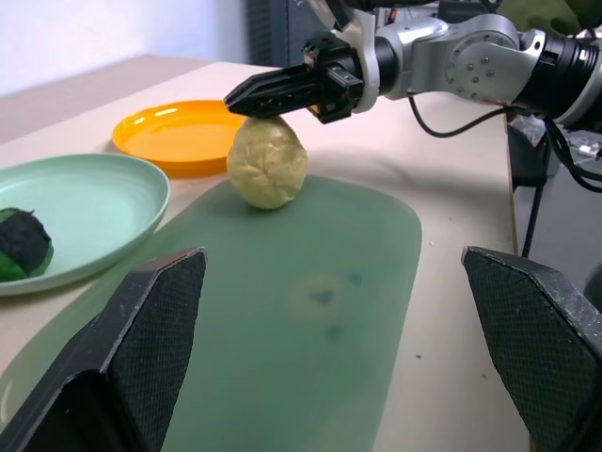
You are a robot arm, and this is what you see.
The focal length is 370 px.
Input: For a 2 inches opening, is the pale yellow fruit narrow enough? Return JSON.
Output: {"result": false}
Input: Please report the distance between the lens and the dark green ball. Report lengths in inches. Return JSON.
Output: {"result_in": 9.7}
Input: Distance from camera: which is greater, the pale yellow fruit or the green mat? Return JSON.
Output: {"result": "pale yellow fruit"}
